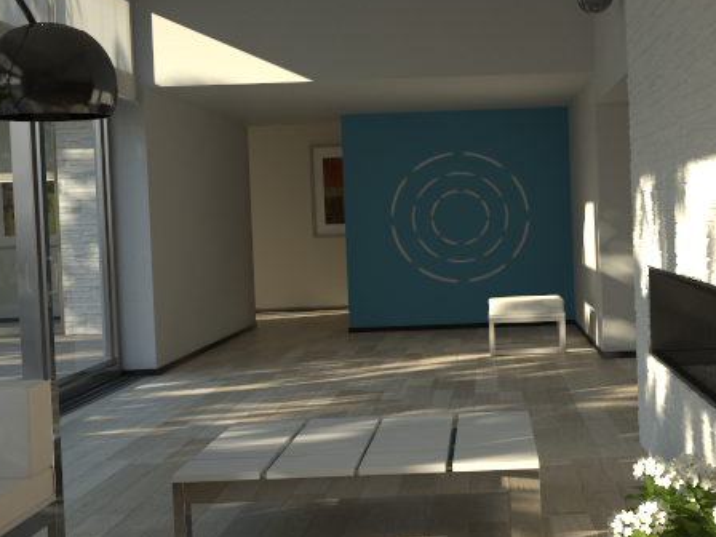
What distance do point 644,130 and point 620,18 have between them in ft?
8.69

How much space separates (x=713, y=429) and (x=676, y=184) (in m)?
1.07

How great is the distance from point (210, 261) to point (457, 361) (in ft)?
10.6

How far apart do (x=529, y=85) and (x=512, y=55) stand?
99 cm

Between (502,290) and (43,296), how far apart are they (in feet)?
20.4

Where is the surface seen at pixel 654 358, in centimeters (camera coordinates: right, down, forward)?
(131, 40, 617)

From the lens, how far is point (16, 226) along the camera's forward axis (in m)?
8.64

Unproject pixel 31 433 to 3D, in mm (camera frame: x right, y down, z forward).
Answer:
(-997, 509, 4492)

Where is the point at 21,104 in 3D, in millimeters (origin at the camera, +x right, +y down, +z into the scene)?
(-676, -332, 2961)

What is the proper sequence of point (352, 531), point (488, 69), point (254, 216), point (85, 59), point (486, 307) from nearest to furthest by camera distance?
point (85, 59) < point (352, 531) < point (488, 69) < point (486, 307) < point (254, 216)

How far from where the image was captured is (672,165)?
5.29m

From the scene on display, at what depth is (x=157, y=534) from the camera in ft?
17.5

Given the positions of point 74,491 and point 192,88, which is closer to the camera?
point 74,491

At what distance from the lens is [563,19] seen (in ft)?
35.1

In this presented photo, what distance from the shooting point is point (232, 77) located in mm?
10926

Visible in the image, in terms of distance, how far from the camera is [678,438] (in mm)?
5410

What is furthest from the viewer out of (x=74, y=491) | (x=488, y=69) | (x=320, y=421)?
(x=488, y=69)

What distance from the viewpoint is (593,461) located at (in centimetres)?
635

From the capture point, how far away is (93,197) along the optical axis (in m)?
10.6

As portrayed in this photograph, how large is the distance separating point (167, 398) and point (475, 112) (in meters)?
5.78

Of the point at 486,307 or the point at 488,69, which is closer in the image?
the point at 488,69

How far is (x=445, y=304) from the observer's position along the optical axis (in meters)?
14.3

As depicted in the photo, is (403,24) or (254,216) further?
(254,216)
